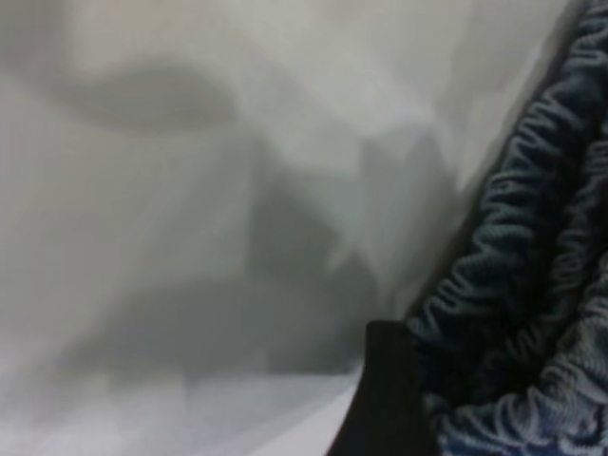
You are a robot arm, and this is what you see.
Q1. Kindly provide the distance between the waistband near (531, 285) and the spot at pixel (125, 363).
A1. 90 mm

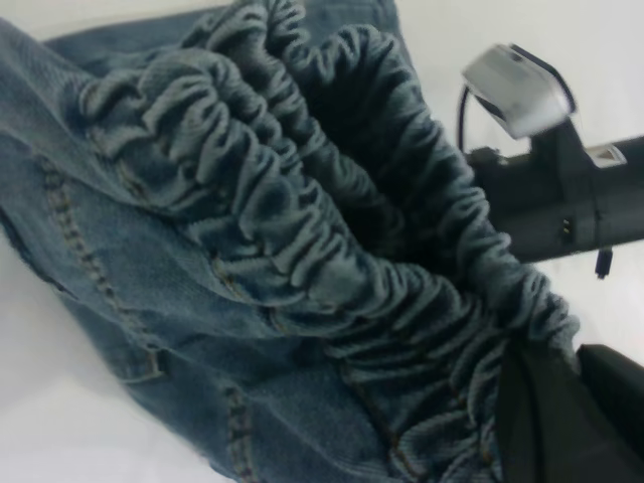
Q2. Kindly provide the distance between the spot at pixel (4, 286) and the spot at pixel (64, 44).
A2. 119 mm

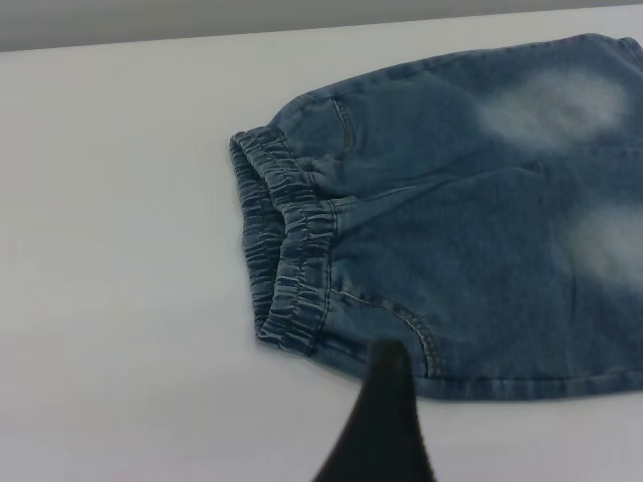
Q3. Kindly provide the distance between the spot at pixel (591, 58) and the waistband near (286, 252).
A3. 423 mm

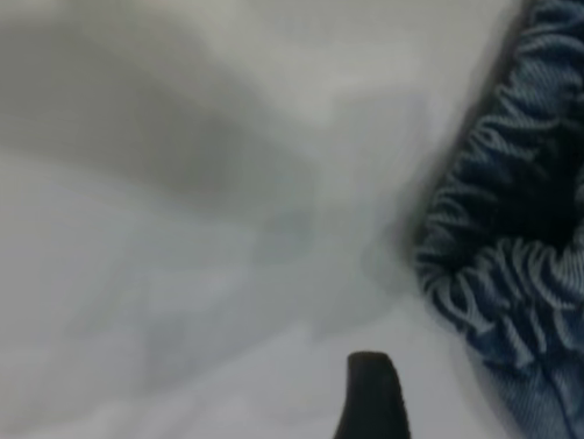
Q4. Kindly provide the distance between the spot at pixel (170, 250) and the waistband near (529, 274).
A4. 74 mm

